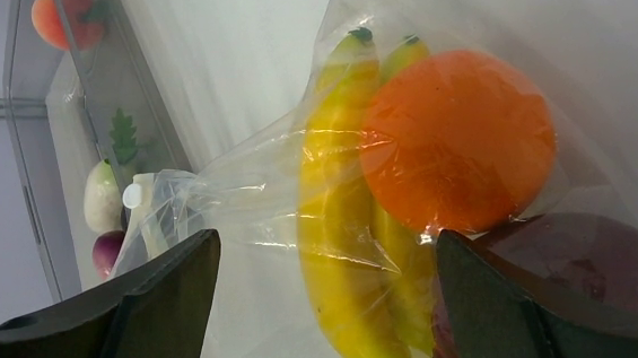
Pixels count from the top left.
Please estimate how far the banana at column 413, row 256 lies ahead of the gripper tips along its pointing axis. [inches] about 0.3in
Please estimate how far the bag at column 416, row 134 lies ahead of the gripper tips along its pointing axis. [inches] about 1.2in
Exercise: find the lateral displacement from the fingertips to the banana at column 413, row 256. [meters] right: 0.034m
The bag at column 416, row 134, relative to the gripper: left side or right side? right
